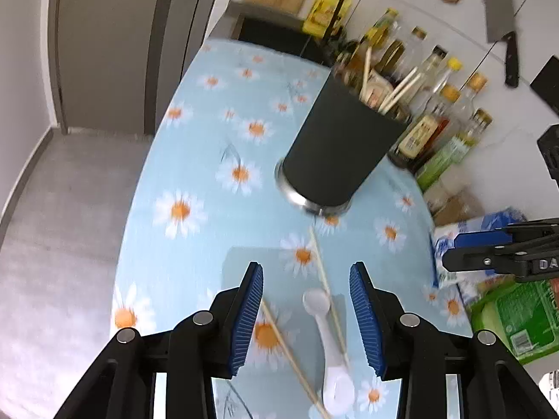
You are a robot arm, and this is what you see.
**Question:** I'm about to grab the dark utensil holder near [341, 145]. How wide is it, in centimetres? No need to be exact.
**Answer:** 10 cm.

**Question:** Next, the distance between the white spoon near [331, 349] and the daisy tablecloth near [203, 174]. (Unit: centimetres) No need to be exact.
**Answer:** 25 cm.

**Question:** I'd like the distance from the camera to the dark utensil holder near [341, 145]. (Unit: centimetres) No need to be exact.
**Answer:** 27 cm.

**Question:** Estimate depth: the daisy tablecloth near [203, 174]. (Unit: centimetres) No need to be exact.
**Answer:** 31 cm.

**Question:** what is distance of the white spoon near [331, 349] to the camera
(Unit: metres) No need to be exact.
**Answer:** 0.23 m.

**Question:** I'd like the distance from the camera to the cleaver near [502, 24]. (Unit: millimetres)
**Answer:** 335 mm.

